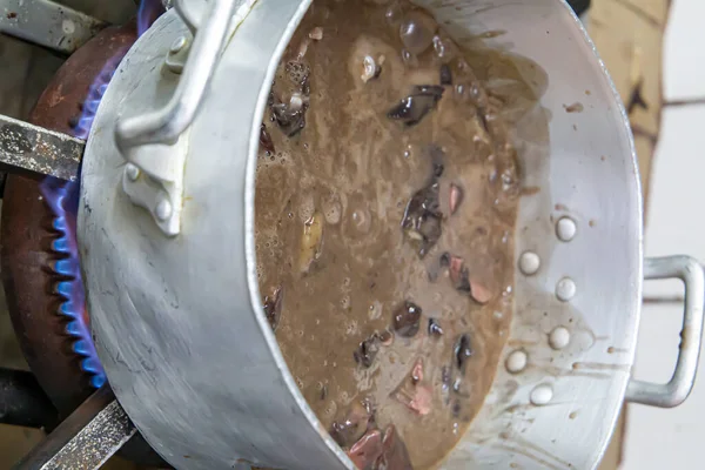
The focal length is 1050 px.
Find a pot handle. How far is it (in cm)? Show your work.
Pixel: (686, 334)
Opposite edges: (665, 407), (687, 256)
Apparent size = √((687 − 665)² + (407 − 256)²) = 153 px
Real size ≈ 12.0 cm
Distance from the camera = focal length × real size ÷ apparent size = 1050 × 12.0 ÷ 153 = 82.4 cm
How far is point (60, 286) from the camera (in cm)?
76.3
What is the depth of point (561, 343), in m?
0.940
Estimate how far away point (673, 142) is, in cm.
118.6
